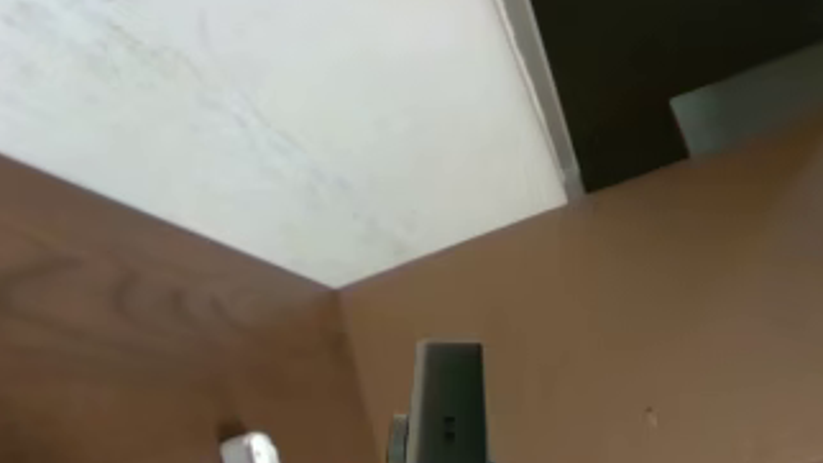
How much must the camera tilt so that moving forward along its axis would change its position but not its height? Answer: 11 deg
